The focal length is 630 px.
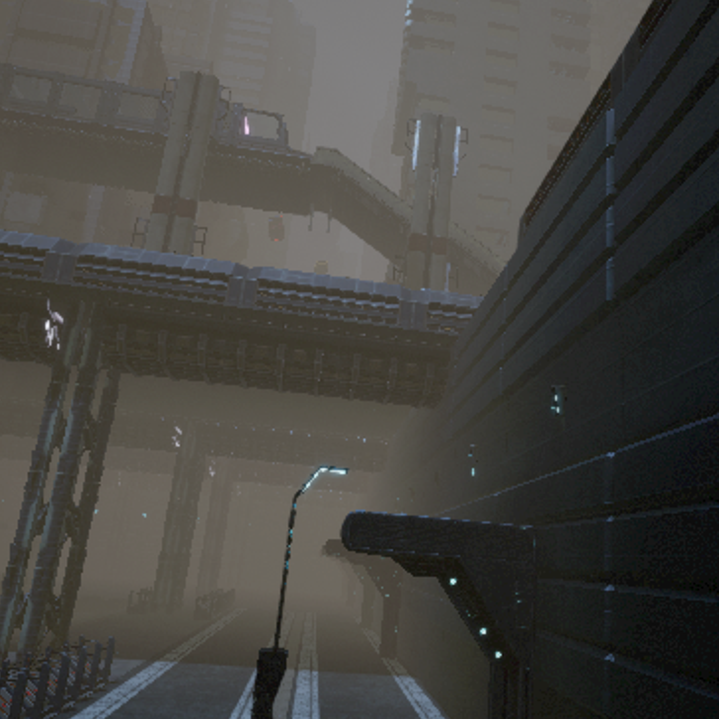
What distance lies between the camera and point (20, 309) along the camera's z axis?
73.8 ft

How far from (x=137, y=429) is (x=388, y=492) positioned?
16.5 meters

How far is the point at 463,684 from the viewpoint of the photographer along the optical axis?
630 inches

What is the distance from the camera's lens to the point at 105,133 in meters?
39.3

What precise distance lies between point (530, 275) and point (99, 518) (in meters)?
74.1

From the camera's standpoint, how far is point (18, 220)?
153ft

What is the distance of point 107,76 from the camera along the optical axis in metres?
54.9

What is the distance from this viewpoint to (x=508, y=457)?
14657 millimetres

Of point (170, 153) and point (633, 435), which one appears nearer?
point (633, 435)

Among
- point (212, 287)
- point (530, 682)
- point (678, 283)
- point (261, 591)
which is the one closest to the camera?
point (678, 283)

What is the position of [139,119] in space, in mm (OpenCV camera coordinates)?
(-12748, -13965, 39572)

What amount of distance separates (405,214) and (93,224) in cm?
2574

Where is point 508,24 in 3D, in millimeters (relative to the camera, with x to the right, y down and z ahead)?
(14092, -30890, 60126)

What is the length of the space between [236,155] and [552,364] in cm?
3166

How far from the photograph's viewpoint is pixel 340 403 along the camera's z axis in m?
33.5

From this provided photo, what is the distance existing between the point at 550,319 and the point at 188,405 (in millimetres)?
29055

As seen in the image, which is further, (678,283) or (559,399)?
(559,399)

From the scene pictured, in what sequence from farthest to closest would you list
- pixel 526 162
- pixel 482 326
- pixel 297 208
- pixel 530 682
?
pixel 526 162 → pixel 297 208 → pixel 482 326 → pixel 530 682

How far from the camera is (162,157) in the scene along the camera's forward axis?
39.4 metres

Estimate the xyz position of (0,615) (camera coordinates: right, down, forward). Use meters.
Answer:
(-10.93, 7.92, 19.88)

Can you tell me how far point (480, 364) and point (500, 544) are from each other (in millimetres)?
7427

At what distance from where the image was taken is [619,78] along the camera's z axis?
37.3 feet

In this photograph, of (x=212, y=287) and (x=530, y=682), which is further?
(x=212, y=287)
